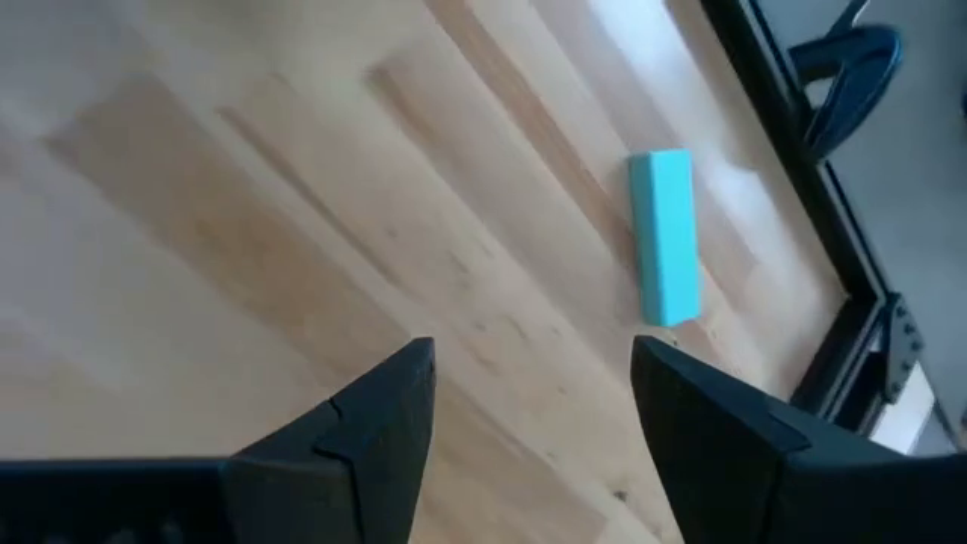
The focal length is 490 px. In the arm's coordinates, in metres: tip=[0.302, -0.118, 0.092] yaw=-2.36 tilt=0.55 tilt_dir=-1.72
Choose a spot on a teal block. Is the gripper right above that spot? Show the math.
Teal block: at (659, 168)
Going straight down, the gripper lands at: (407, 306)
Gap right in the image ≈ 0.128 m
Gap up in the image ≈ 0.065 m
Image right, in the arm's axes = (cos(yaw), sin(yaw)) = (cos(-2.36), sin(-2.36)) = (-0.710, -0.704)
Image up, in the arm's axes = (-sin(yaw), cos(yaw)) = (0.704, -0.710)
Move = gap right × image right + gap up × image up = 0.128 × (-0.710, -0.704) + 0.065 × (0.704, -0.710) = (-0.045, -0.136) m
Goal = tip + move = (0.302, -0.118) + (-0.045, -0.136) = (0.257, -0.254) m
Distance to move = √((-0.045)² + (-0.136)²) = 0.143 m
Lined up (within 0.02 m)? 0.143 ≥ 0.02, so no
